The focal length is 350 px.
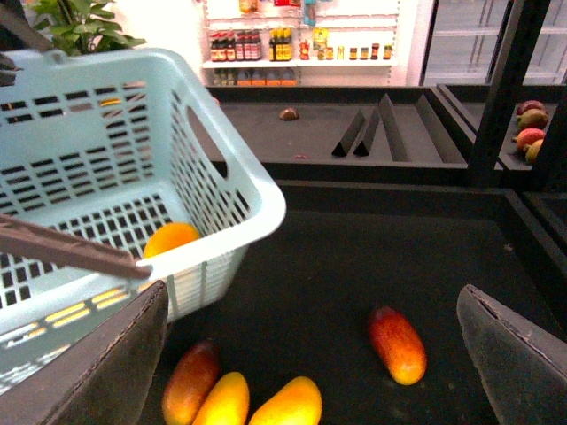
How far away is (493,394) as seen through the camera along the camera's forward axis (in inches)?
3.36

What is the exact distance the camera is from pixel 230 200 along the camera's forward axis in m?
0.35

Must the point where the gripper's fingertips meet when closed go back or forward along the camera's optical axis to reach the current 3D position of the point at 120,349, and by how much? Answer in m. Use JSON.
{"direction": "back", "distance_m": 0.026}

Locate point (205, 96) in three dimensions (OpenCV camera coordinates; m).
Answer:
(-0.081, -0.123, 0.360)

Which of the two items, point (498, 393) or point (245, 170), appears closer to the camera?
point (498, 393)

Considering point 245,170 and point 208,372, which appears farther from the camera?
point 208,372

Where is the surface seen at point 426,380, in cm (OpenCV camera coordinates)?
(20.0, 22.9, 49.0)

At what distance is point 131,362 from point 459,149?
112.4 cm

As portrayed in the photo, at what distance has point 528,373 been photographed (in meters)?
0.07

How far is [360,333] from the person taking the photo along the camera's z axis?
557 millimetres

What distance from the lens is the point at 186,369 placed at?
1.523 ft

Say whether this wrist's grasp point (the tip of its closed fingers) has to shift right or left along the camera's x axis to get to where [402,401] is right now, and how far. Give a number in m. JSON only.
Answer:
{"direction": "right", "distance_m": 0.151}

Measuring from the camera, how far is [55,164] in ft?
1.43

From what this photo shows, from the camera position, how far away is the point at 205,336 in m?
0.55

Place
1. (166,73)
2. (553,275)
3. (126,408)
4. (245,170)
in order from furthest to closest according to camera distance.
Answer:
(553,275), (166,73), (245,170), (126,408)

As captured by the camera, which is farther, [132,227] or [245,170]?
[132,227]

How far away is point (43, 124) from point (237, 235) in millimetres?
302

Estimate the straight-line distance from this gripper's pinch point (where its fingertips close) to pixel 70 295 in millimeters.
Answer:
187

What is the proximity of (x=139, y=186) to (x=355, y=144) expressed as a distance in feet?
2.59

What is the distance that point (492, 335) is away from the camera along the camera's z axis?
8.5cm

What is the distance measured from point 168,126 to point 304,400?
38.2cm

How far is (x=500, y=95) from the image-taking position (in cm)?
69.8

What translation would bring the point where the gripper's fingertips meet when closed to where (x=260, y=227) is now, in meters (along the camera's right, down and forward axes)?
(-0.025, -0.015, 0.164)

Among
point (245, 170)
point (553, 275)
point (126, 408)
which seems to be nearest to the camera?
point (126, 408)

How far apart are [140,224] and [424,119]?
3.718 feet

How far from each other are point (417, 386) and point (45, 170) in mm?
565

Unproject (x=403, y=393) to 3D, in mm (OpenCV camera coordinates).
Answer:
(162, 240, 476)
